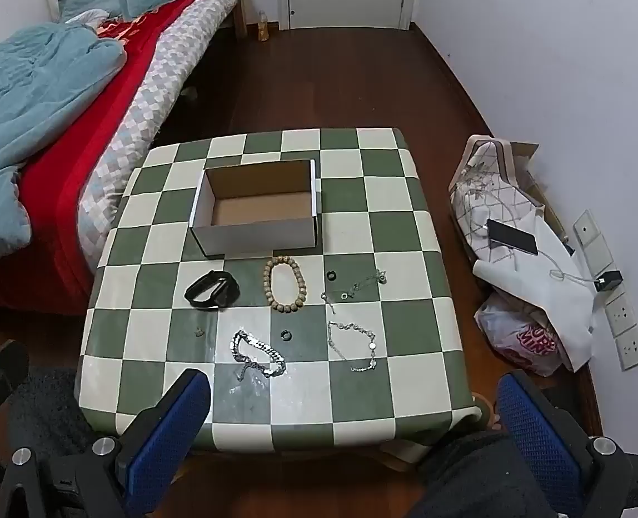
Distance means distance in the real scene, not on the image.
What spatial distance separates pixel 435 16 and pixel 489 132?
0.997 m

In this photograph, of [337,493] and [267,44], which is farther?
[267,44]

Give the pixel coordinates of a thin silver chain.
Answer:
(373, 345)

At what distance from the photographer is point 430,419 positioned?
37.4 cm

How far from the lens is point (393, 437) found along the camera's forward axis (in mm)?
373

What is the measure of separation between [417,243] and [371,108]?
1.148m

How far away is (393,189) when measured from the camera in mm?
573

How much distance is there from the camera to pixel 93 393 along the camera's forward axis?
392 millimetres

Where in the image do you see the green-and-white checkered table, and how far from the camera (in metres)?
(412, 258), 0.498 metres

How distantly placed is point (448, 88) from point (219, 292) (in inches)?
66.70

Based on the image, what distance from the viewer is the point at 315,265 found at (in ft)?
1.629

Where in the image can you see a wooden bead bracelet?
[285, 284]

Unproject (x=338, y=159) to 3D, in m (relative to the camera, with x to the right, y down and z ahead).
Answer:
(0.033, -0.183, 0.615)

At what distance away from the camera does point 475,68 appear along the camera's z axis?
4.168 ft

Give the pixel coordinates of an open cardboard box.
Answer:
(258,213)

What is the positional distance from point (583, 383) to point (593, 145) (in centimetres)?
66.7

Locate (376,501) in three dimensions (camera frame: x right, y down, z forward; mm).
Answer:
(120, 563, 645)

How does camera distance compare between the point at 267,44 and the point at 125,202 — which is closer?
the point at 125,202

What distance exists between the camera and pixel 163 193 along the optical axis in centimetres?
59.0

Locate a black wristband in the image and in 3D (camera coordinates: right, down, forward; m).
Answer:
(212,289), at (-0.154, 0.043, 0.479)

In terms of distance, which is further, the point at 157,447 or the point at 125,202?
the point at 125,202

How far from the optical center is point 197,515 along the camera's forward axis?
2.052ft

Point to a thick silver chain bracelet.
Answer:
(258,353)
